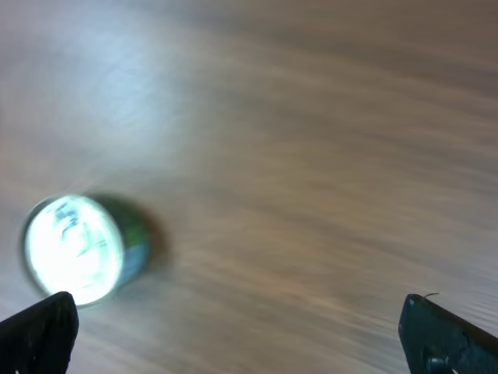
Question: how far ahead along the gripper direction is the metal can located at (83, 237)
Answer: That'd be 105 millimeters.

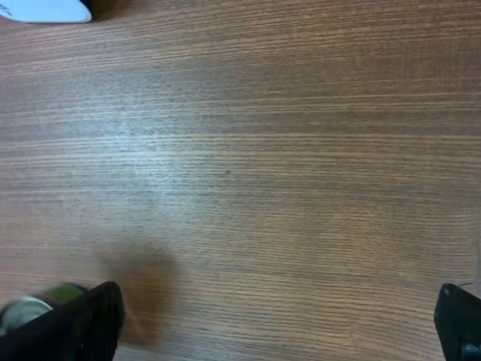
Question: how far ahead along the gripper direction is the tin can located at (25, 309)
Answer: That'd be 110 millimeters.

